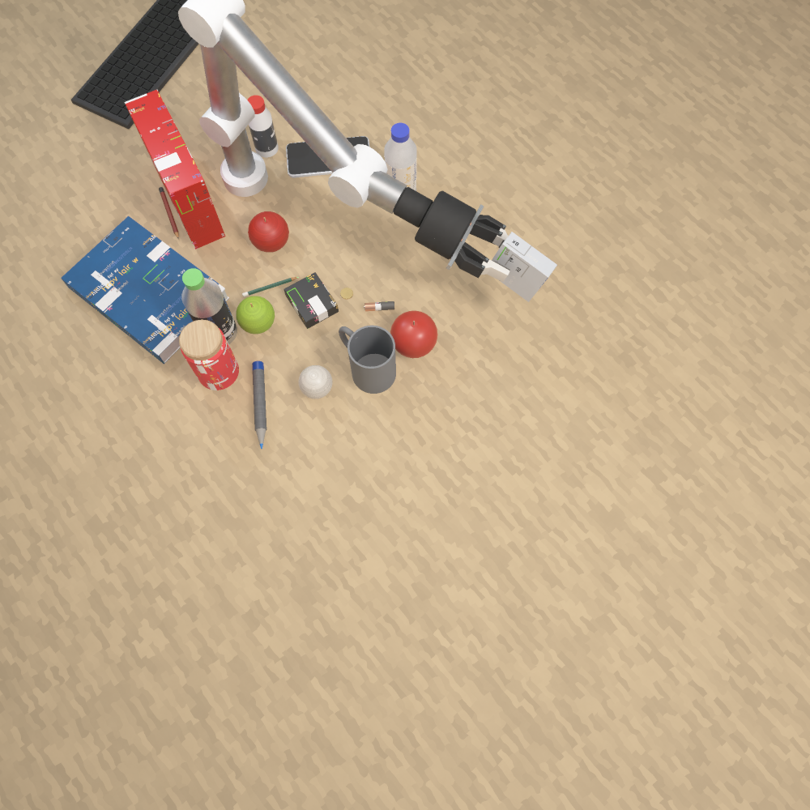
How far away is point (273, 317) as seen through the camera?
1.313 meters

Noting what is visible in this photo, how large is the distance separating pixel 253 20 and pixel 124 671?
1236 millimetres

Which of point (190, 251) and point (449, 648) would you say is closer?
point (449, 648)

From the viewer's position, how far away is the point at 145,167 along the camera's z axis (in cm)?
146.2

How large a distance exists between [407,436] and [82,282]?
0.606m

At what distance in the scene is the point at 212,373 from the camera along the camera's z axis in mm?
1232

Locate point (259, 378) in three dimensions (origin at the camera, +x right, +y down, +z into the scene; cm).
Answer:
(-23.5, -4.3, 128.8)

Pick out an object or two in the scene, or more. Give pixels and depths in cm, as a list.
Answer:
- mug [371, 353]: 131.8 cm
- battery [379, 306]: 134.1 cm

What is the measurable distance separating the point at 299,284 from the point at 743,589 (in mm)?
846

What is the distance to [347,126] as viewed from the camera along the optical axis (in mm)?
1493

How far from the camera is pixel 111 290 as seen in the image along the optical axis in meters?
1.332

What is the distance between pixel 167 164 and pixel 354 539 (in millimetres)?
663

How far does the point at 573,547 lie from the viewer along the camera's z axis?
1.205 meters

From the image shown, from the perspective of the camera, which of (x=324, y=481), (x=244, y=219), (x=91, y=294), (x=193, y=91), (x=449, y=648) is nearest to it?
(x=449, y=648)

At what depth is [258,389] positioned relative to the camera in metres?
1.281

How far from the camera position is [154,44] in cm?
154.6

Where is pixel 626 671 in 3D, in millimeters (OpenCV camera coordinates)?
(317, 381, 1140)

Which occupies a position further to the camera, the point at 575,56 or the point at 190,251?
the point at 575,56
